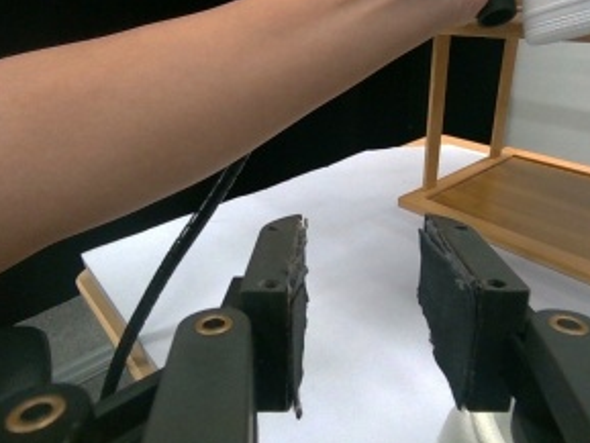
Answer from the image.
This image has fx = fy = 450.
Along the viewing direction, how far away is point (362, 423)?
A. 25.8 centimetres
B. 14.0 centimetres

A.

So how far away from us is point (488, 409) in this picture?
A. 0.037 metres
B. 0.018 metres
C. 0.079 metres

C.

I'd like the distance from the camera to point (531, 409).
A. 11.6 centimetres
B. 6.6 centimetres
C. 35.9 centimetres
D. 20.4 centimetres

B.

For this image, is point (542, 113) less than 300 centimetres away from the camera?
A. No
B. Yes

B.

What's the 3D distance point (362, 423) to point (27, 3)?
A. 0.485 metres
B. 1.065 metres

B.

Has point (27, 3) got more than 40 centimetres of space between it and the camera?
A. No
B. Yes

B.

